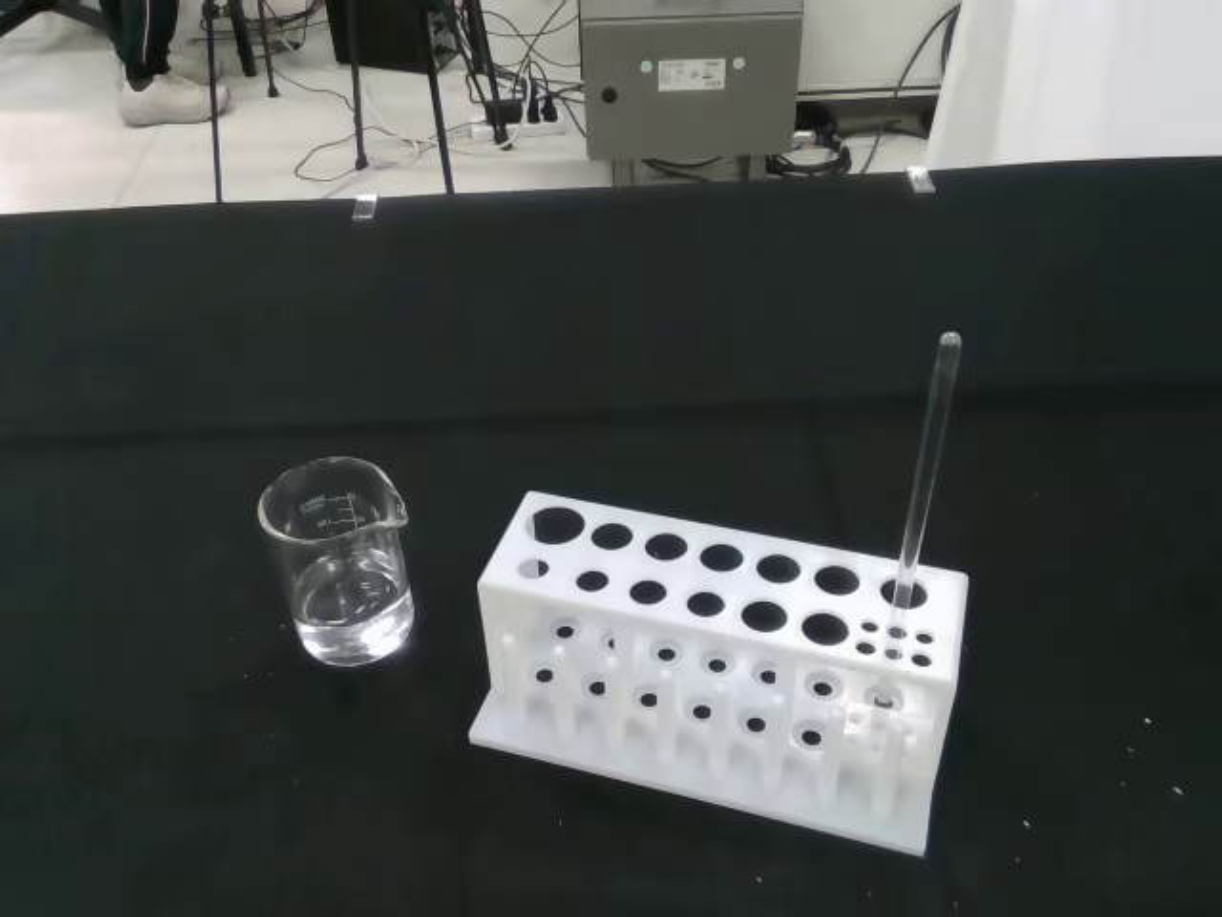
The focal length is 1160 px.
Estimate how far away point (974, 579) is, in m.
0.680
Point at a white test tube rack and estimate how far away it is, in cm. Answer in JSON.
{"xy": [728, 661], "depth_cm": 54.8}
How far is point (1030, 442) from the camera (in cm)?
77.3
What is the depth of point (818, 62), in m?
2.669
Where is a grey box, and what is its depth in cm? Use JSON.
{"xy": [690, 77], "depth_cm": 237.7}
